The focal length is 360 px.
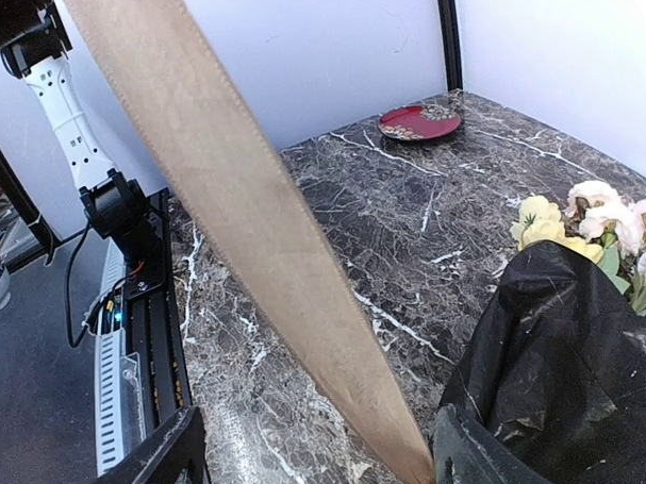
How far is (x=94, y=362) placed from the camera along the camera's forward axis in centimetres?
38.5

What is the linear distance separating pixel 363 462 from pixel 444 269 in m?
0.223

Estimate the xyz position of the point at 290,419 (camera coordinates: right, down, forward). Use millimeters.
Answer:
(-29, 158, 297)

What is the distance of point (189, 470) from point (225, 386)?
0.274 meters

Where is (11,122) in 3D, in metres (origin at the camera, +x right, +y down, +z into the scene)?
(-0.592, -0.227, 0.490)

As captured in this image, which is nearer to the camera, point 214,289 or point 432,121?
point 214,289

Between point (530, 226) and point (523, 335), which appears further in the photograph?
point (530, 226)

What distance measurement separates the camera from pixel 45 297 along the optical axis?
1.686ft

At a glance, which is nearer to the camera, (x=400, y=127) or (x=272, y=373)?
(x=272, y=373)

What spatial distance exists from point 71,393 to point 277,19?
0.700 metres

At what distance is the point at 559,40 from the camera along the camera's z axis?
0.492m

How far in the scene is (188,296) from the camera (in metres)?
0.446

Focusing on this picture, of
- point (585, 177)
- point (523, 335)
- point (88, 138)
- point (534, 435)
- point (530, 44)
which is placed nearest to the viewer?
point (534, 435)

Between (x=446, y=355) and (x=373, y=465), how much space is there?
0.120 metres

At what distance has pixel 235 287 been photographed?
442 millimetres

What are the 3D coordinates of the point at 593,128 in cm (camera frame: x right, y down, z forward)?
(48.8, -20.5, 51.1)

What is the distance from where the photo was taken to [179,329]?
40.7 cm

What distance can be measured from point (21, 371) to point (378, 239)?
0.556m

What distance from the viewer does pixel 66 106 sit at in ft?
1.214

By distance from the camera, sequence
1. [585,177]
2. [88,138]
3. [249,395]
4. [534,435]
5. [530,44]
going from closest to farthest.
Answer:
[534,435], [249,395], [88,138], [585,177], [530,44]

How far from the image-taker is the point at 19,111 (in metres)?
0.488

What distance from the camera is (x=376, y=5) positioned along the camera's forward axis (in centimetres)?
66.0

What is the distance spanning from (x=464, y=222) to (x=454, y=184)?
8.7cm
